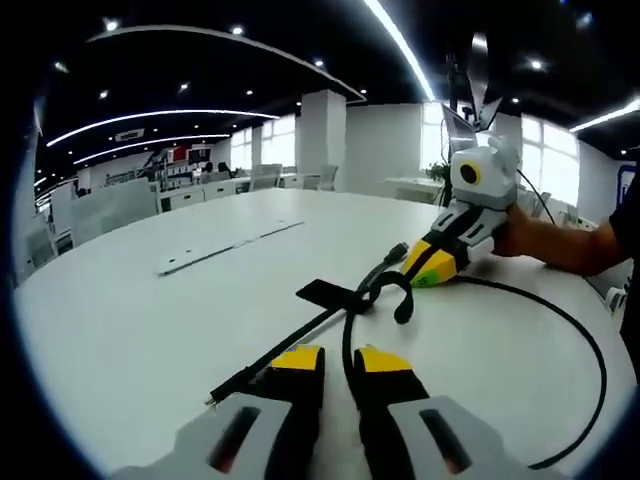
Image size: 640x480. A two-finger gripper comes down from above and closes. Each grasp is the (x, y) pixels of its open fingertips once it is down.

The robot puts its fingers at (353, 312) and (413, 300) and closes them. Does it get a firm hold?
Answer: Yes

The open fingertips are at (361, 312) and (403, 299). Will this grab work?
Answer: Yes

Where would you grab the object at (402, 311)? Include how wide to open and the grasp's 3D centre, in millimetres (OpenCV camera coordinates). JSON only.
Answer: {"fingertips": [[356, 286], [420, 346]], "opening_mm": 80, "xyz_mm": [35, 48, 145]}

